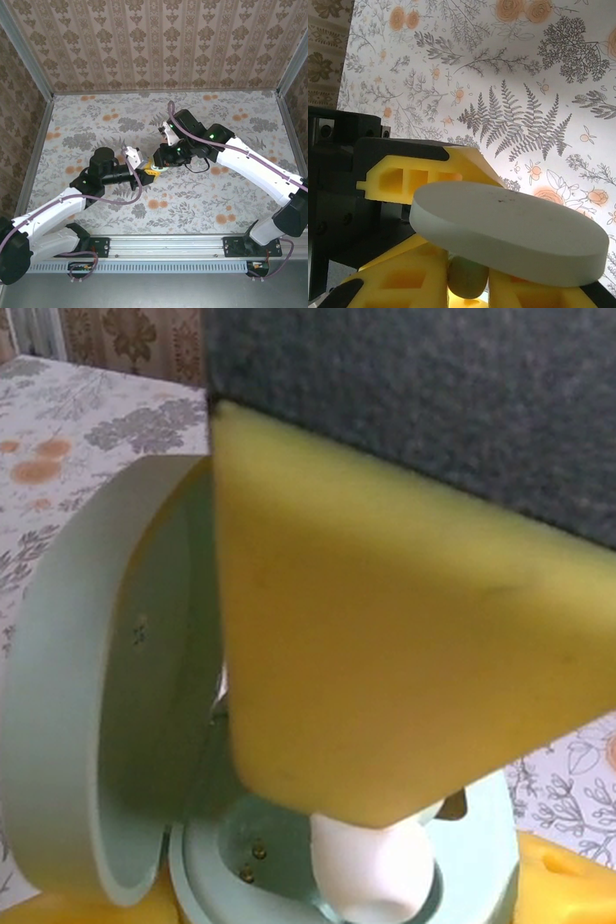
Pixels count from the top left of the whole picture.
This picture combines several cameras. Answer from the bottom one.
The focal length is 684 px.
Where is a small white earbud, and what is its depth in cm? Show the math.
Position in the image: (373, 870)
Edges: (314, 875), (434, 862)
Apparent size = √((434 − 314)² + (875 − 862)²) = 121 px
Physical size ≈ 1.2 cm
Depth = focal length × physical size / apparent size = 684 × 1.2 / 121 = 6.8 cm
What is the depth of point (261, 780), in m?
0.061
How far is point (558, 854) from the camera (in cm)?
8.0
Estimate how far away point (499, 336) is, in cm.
3.4
